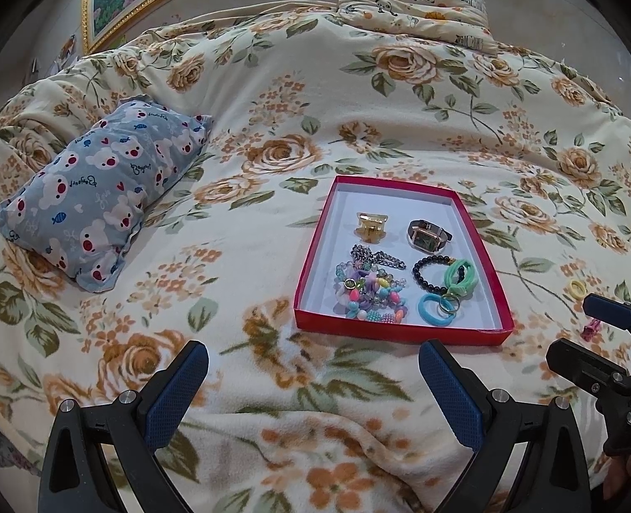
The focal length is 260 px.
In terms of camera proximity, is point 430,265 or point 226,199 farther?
point 226,199

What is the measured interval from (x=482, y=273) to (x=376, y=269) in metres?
0.137

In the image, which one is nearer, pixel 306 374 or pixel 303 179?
pixel 306 374

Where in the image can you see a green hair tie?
(459,277)

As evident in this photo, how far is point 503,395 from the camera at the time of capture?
2.30 inches

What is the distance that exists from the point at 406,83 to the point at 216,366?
0.671 m

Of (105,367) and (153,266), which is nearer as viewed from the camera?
(105,367)

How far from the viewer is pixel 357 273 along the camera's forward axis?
26.4 cm

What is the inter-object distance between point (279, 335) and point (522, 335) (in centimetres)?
25.6

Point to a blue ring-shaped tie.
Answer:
[432,310]

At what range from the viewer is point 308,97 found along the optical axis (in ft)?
1.744

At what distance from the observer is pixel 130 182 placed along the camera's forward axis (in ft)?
1.340

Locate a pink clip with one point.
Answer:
(592, 331)

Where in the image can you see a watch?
(427,234)

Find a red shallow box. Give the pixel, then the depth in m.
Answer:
(400, 331), 0.204 m

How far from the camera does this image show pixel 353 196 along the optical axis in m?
0.421

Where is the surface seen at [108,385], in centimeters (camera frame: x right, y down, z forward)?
(-25.4, 15.4, 20.6)

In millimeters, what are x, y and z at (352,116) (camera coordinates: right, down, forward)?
(87, -331, 538)

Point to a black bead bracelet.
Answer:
(432, 270)

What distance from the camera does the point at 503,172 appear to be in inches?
18.26

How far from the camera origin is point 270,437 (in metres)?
0.155

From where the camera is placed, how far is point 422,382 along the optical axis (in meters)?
0.183

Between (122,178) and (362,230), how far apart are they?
467 millimetres
